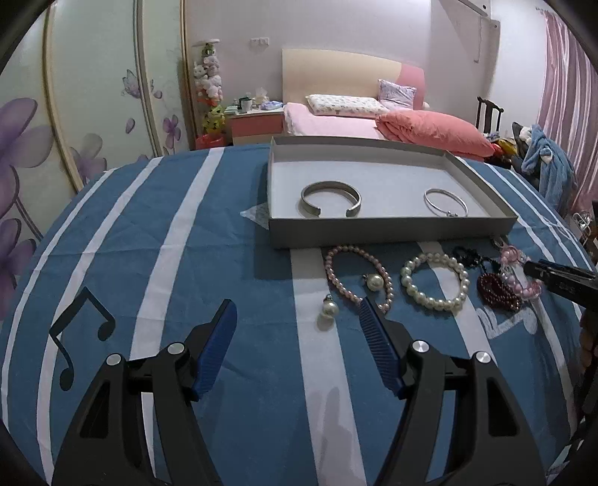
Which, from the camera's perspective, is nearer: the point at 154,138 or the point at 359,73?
the point at 154,138

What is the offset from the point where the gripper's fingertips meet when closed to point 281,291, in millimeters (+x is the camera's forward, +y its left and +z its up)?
(44, 13, -2)

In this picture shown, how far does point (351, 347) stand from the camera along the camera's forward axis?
0.143 metres

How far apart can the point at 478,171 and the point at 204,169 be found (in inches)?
21.96

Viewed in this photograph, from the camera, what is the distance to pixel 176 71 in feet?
4.270

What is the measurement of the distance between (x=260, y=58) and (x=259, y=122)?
685mm

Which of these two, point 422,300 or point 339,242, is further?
point 339,242

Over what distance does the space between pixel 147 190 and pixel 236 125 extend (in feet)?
5.647

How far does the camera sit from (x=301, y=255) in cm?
20.2

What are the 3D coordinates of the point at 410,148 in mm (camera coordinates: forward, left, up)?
(348, -197, 165)

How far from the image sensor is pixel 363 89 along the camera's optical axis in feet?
5.940

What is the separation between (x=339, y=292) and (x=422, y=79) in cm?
266.3

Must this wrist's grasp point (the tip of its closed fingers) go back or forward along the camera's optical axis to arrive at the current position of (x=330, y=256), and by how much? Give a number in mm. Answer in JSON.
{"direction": "forward", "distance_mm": 66}

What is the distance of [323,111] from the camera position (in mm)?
1584

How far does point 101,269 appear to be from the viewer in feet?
0.585

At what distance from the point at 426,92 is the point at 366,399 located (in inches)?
112.76

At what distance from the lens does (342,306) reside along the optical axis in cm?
16.6

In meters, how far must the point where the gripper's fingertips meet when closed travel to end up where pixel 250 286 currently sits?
0.060

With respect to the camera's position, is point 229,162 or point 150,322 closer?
point 150,322

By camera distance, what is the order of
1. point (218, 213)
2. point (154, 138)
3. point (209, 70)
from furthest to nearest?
point (209, 70) → point (154, 138) → point (218, 213)

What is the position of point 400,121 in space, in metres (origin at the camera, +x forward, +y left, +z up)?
(1.135, -0.605, 0.720)

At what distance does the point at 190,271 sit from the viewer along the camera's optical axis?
0.185 m

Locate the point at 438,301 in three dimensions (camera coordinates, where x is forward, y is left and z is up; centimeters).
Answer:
(15.8, -11.3, -4.8)

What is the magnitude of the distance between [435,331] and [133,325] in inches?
9.39

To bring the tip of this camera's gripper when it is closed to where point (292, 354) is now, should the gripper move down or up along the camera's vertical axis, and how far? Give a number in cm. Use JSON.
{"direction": "down", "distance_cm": 3.9}

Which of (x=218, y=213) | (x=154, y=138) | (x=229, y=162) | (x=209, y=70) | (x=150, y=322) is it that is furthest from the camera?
(x=209, y=70)

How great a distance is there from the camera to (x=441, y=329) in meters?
0.148
